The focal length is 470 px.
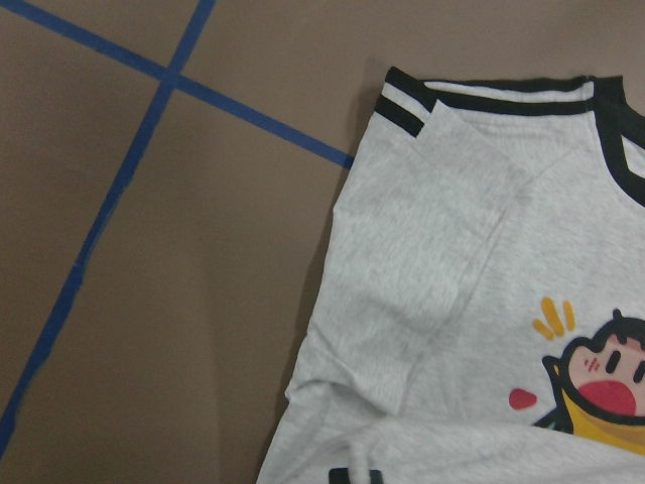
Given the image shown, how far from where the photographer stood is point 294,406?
31.7 centimetres

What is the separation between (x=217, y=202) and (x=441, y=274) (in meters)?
0.17

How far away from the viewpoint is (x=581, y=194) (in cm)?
37.8

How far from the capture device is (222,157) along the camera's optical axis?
1.055ft

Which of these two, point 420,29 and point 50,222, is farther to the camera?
point 420,29

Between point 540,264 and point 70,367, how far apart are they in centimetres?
34.1

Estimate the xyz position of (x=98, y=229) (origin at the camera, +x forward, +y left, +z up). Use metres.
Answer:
(0.301, 0.145, 0.010)

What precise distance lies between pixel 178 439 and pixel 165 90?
231 mm

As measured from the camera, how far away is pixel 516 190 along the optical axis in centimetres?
36.5

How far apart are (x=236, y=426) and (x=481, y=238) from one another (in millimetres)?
221

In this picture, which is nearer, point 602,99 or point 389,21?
point 389,21

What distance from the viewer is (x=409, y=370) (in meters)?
0.34

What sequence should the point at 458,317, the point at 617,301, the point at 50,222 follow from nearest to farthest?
the point at 50,222 < the point at 458,317 < the point at 617,301

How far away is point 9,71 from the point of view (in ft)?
0.98

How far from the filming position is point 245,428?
31.1 cm

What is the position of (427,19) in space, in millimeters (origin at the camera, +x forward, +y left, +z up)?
(362, -81, 174)

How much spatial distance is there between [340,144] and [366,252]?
80 mm

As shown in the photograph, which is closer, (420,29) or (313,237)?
(313,237)

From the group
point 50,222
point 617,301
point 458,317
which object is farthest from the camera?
point 617,301

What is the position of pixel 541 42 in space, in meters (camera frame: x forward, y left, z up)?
(0.382, -0.179, 0.165)

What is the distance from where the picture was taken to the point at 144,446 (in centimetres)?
29.7

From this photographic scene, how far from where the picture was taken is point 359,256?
1.095 feet

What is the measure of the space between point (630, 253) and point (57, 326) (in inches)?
16.92
